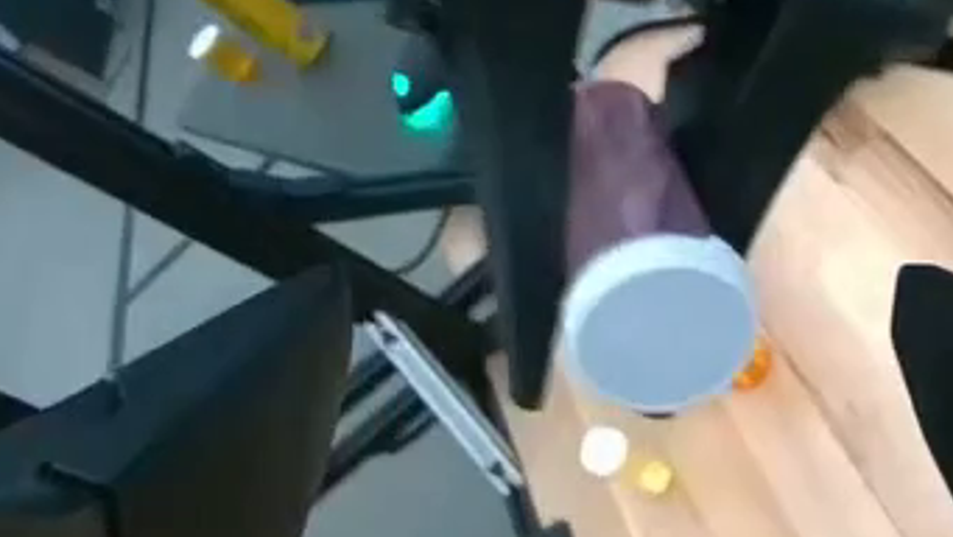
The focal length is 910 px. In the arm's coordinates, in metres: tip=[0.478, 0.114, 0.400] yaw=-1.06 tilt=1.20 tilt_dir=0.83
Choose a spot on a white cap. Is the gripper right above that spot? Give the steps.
White cap: at (660, 325)
Spot straight below the gripper: (741, 379)
Offset right in the picture ≈ -0.006 m
Offset up in the picture ≈ 0.007 m
Picture right, in the arm's axes = (cos(yaw), sin(yaw)) = (cos(-1.06), sin(-1.06)) = (0.489, -0.872)
Picture up, in the arm's axes = (-sin(yaw), cos(yaw)) = (0.872, 0.489)
Move = offset right × picture right + offset up × picture up = -0.006 × (0.489, -0.872) + 0.007 × (0.872, 0.489) = (0.003, 0.009) m
New position = tip + move = (0.478, 0.114) + (0.003, 0.009) = (0.481, 0.123) m
Length of the move = √(0.003² + 0.009²) = 0.009 m
Lined up (within 0.02 m)? 0.009 < 0.02, so yes
